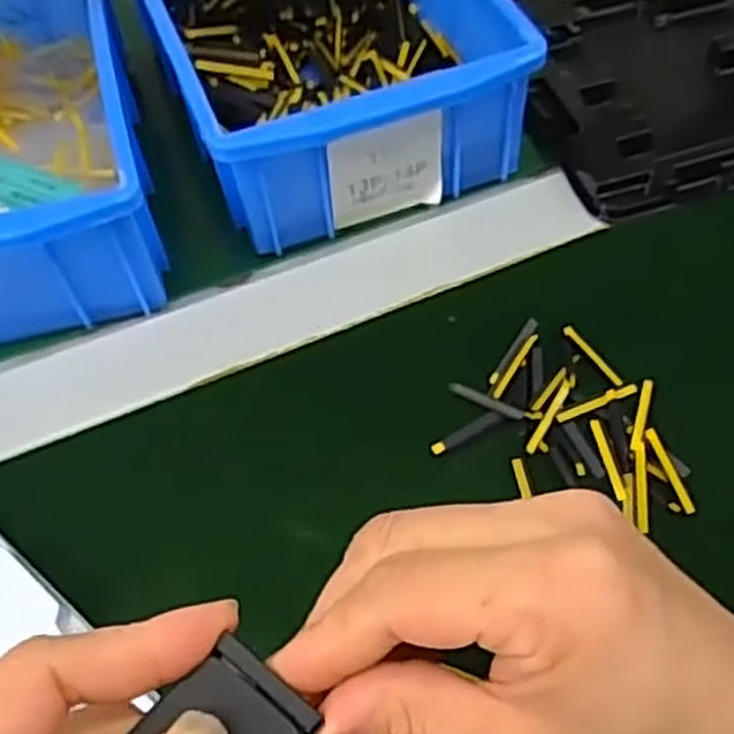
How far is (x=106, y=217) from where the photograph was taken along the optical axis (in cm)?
31.7

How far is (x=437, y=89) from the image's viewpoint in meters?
0.34

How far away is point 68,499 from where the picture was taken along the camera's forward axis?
0.32 m

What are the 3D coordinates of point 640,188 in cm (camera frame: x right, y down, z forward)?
(11.8, -7.5, 38.0)

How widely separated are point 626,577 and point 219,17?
1.209ft

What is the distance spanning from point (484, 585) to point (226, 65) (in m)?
0.32

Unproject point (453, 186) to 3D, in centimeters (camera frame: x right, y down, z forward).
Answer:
(3.8, -7.5, 38.7)

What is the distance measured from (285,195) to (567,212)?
122 mm

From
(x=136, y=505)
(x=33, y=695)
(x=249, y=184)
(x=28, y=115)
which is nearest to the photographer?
(x=33, y=695)

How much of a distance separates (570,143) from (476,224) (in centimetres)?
5.6

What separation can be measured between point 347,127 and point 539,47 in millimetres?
81

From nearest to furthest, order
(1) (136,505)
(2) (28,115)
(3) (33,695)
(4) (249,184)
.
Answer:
(3) (33,695), (1) (136,505), (4) (249,184), (2) (28,115)

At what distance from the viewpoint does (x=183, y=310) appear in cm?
37.2

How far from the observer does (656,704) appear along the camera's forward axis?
0.17m

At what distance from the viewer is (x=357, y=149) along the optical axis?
35.6cm

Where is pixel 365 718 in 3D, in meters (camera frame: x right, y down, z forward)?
(0.000, 0.080, 0.189)

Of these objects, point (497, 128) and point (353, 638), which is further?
point (497, 128)

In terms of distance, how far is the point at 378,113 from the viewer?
0.34 meters

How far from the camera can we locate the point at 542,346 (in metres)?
0.34

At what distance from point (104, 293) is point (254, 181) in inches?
2.84

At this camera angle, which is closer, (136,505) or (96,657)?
(96,657)

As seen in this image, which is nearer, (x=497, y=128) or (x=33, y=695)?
(x=33, y=695)

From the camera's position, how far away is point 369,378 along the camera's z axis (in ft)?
1.10
